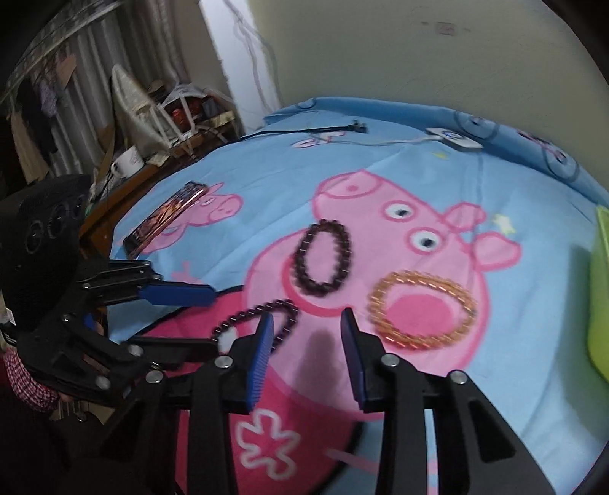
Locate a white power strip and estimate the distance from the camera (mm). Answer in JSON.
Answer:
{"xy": [453, 139], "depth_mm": 276}

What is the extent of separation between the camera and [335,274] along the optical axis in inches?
6.68

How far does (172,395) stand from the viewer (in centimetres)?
6.1

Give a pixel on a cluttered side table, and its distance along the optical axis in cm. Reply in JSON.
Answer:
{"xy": [152, 160], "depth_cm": 56.5}

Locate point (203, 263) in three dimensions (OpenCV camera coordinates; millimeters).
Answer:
(-101, 4, 214)

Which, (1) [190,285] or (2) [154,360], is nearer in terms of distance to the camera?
(2) [154,360]

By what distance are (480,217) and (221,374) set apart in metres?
0.230

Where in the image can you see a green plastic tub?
[600,305]

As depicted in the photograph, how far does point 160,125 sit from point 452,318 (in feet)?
2.723

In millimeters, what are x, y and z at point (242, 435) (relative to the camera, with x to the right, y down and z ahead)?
(-37, 103, 105)

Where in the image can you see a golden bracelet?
(421, 308)

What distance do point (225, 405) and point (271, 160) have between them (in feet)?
1.153

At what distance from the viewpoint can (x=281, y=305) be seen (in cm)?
16.2

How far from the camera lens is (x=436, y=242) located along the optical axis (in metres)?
0.167

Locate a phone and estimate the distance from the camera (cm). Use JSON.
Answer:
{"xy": [168, 217], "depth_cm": 30.3}

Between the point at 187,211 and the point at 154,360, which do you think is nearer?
the point at 154,360

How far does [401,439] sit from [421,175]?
0.263 m

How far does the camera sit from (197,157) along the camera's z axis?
0.631 metres

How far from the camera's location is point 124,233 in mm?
332

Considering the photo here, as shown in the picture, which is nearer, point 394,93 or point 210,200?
point 210,200

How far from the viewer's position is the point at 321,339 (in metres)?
0.138

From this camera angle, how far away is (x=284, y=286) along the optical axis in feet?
0.568

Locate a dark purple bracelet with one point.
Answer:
(291,312)
